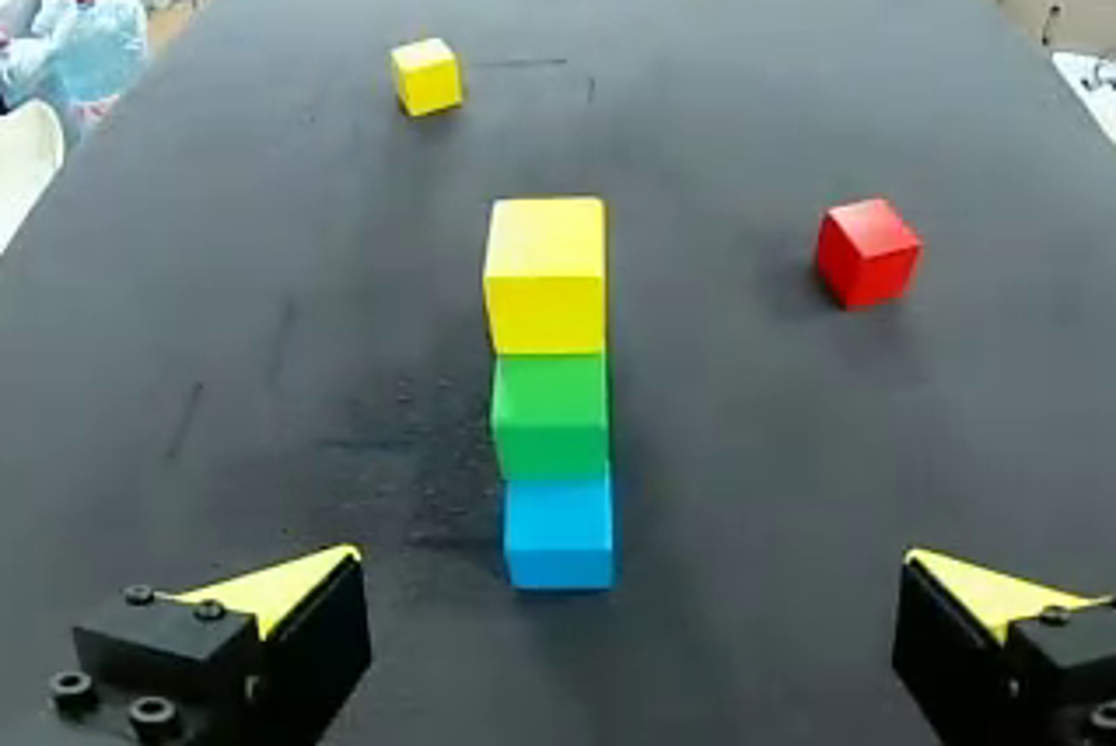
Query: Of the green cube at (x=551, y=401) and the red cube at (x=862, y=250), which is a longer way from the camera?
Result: The red cube.
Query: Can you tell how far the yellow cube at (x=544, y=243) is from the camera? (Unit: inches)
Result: Around 8 inches.
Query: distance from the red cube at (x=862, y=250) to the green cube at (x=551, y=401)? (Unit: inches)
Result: Around 6 inches.
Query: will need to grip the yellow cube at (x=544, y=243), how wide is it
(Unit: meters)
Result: Around 0.03 meters.
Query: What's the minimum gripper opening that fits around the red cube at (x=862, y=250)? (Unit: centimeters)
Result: Around 4 centimeters.
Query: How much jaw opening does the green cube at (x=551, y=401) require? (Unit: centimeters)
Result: Around 3 centimeters.
